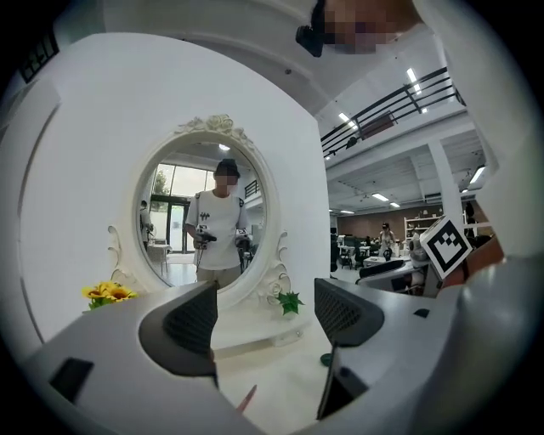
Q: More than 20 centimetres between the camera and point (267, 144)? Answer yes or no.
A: Yes.
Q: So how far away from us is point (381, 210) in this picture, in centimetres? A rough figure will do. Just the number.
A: 420
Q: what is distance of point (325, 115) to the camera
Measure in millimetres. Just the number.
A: 3620
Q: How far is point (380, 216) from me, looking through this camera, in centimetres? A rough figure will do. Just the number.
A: 421
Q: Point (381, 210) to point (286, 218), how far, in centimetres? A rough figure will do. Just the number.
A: 573
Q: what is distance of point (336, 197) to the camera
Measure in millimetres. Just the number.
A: 4136
